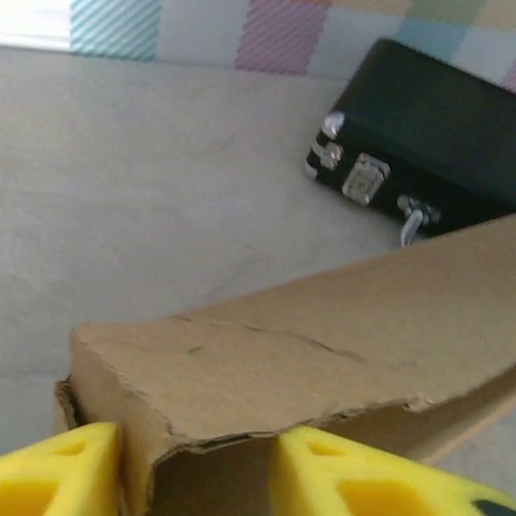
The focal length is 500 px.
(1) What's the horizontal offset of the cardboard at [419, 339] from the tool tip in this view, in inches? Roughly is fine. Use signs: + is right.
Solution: +2
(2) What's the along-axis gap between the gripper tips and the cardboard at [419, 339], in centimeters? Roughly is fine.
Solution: 4
